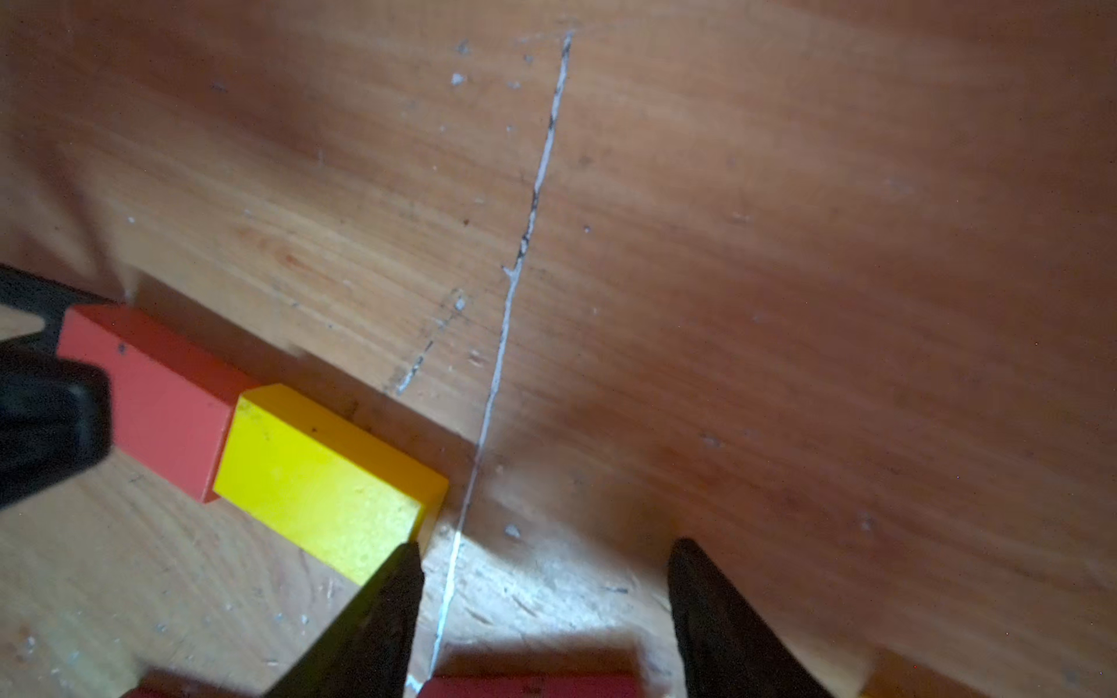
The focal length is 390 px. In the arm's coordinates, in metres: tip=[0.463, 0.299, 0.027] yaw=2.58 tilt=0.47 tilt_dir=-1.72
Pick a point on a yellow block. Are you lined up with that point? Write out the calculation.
Yellow block: at (320, 477)
Spot straight below the gripper: (557, 544)
Gap right in the picture: about -0.060 m
Gap up in the picture: about 0.017 m
Picture right, in the arm's axes = (cos(yaw), sin(yaw)) = (cos(2.58), sin(2.58)) = (-0.846, 0.533)
Picture up, in the arm's axes = (-sin(yaw), cos(yaw)) = (-0.533, -0.846)
Move = gap right * picture right + gap up * picture up = -0.060 * (-0.846, 0.533) + 0.017 * (-0.533, -0.846) = (0.042, -0.046) m
New position = tip + move = (0.463, 0.299) + (0.042, -0.046) = (0.505, 0.253) m
Length of the move = sqrt(0.042^2 + (-0.046)^2) = 0.062 m
Lined up (within 0.02 m)? 0.062 >= 0.02, so no
